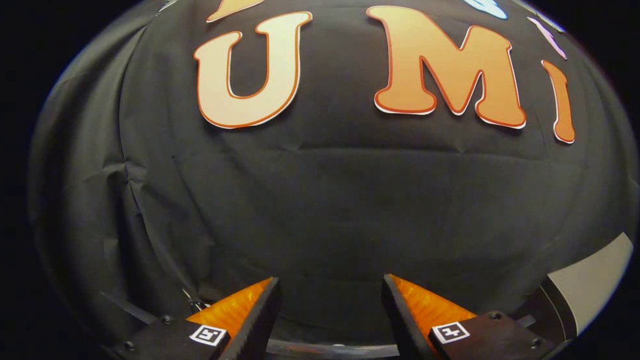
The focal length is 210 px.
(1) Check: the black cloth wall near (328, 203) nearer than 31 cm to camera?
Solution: Nope
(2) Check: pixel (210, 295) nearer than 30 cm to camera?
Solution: Nope
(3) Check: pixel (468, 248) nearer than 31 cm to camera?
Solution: Nope
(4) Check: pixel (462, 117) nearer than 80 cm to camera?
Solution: Yep
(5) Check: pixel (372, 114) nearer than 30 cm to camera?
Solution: Nope
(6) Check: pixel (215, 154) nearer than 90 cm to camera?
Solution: Yep
